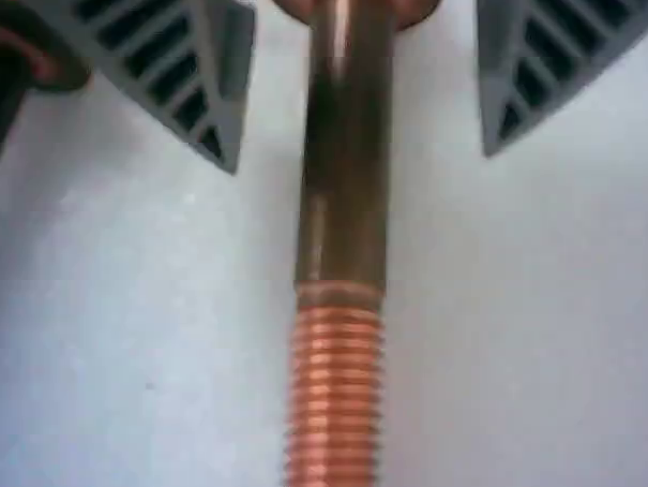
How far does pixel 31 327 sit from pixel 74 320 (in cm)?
1.4

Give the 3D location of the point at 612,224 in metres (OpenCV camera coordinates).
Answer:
(0.081, -0.005, 0.139)

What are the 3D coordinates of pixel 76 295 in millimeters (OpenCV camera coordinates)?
(-76, 16, 148)

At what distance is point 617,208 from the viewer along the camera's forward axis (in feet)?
0.448

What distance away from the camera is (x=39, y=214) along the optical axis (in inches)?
5.40

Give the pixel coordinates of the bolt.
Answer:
[341, 256]

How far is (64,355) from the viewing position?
6.21 inches

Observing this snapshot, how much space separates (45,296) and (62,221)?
2.7cm

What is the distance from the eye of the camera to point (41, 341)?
0.155 metres

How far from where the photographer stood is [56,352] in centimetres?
15.7

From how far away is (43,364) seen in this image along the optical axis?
0.159 metres

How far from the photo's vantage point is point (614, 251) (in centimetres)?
14.2

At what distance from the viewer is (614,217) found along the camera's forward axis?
0.452ft
